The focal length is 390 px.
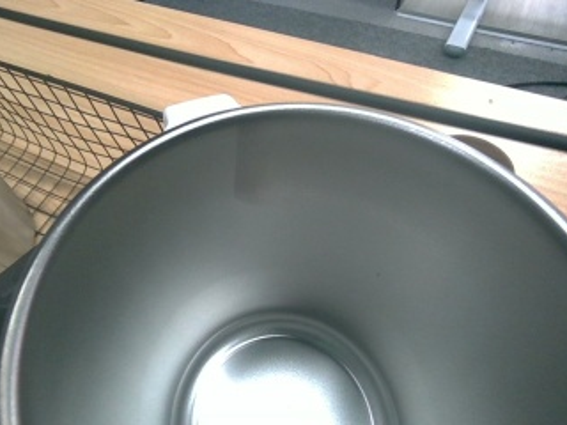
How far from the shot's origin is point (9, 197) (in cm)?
19.3

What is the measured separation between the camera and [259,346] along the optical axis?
115mm

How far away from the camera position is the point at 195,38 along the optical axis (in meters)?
0.336

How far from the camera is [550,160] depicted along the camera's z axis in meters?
0.249

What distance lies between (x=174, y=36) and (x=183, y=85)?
7.5 centimetres

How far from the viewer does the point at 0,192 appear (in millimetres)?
184

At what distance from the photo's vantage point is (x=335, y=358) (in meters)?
0.113

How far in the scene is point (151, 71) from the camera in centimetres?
30.6

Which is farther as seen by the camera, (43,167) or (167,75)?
(167,75)

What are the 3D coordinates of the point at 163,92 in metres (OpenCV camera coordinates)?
(-0.093, -0.093, 0.290)

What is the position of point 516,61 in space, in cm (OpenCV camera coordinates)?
(79.3, -51.9, 137.9)

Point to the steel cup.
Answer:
[319,266]

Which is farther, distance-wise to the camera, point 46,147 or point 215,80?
point 215,80

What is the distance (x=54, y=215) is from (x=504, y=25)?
1.735m

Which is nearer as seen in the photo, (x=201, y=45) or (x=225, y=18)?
(x=201, y=45)

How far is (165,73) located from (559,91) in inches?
55.19

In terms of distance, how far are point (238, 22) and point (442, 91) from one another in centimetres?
143.7

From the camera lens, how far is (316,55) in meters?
0.319
